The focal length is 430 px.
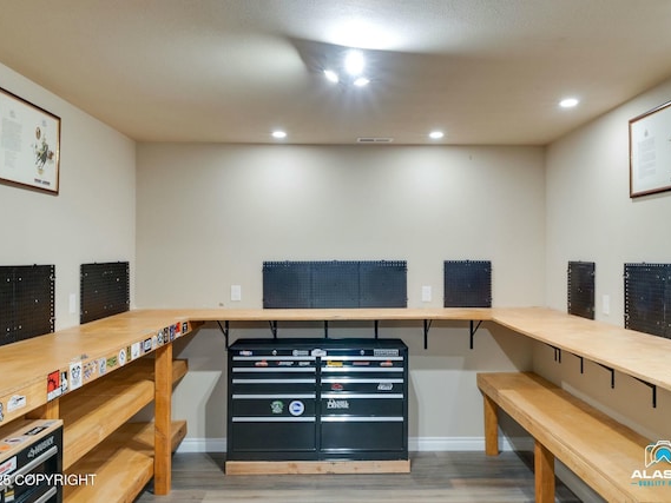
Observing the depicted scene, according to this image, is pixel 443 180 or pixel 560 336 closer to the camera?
pixel 560 336

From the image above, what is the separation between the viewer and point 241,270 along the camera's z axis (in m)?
3.70

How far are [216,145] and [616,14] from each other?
9.68 feet

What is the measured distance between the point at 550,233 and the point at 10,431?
147 inches

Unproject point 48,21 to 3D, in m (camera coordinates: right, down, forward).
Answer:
(-1.17, -0.94, 1.78)

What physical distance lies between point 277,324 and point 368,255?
3.21 ft

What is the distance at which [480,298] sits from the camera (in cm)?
368

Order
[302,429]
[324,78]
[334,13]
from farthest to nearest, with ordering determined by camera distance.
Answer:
[302,429], [324,78], [334,13]

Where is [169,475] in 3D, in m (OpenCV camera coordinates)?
(-1.15, 1.55, 3.00)

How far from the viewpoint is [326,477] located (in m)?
3.19

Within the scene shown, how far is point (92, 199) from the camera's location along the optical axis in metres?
3.07

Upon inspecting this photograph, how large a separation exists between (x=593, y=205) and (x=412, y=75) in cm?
168

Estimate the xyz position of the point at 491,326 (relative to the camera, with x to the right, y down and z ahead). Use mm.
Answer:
(1344, 650, 3681)

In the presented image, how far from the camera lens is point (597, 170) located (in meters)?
2.93

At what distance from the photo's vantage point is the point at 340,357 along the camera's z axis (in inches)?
130

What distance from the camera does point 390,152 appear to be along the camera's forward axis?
373cm

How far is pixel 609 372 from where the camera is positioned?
2.67 m

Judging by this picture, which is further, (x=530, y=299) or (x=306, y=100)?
(x=530, y=299)

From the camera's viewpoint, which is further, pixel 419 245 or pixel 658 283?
pixel 419 245

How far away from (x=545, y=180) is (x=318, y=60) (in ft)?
8.18

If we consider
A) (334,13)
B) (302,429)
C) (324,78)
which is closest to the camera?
(334,13)

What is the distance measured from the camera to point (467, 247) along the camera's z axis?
371 cm

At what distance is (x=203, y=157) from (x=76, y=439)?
2.39 m
